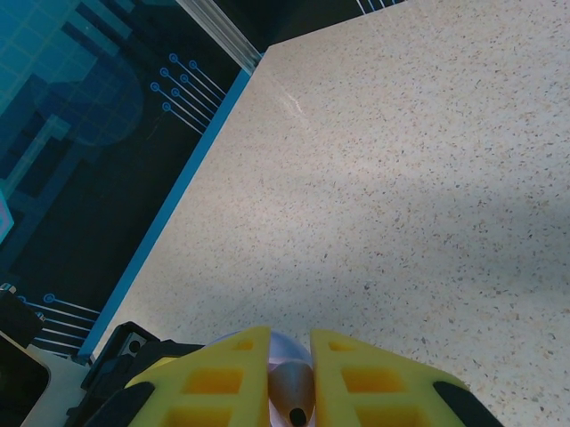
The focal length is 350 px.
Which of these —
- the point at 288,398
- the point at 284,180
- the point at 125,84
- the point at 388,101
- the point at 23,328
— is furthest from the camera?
the point at 125,84

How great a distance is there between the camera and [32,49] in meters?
0.562

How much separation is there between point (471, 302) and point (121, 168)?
0.641m

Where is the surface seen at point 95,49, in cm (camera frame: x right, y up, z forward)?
(-34.2, 30.2, 61.9)

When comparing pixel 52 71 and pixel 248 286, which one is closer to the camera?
pixel 248 286

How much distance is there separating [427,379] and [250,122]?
2.032 ft

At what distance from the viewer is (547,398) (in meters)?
0.216

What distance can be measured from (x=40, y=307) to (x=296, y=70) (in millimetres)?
628

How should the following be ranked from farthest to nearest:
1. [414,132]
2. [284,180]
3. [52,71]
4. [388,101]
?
[52,71] → [284,180] → [388,101] → [414,132]

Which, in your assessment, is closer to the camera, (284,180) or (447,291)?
(447,291)

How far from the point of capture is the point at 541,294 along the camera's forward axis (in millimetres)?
242

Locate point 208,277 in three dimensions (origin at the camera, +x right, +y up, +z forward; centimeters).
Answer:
(-11.0, -8.7, 49.7)

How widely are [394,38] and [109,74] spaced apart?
1.655ft

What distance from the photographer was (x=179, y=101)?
0.735m

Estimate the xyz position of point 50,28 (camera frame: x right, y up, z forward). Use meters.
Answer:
(-0.392, 0.315, 0.573)

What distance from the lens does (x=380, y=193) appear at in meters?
0.374

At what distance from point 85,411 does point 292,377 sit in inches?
4.17

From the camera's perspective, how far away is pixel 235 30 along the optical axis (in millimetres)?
758

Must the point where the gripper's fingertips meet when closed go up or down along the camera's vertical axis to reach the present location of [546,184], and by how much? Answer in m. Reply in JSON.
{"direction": "up", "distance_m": 0.060}

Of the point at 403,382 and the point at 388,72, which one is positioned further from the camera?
the point at 388,72

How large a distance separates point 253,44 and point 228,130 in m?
0.244

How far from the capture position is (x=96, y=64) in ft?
2.047

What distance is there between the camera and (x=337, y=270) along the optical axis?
14.27 inches

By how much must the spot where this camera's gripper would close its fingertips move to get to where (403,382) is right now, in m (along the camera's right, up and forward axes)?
(0.020, 0.004, -0.029)

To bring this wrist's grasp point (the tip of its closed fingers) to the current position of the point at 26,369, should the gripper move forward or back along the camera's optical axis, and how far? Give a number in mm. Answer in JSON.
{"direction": "forward", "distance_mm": 34}

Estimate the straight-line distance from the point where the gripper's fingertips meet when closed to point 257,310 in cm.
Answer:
32.5

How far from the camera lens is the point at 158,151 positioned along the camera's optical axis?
72.2 centimetres
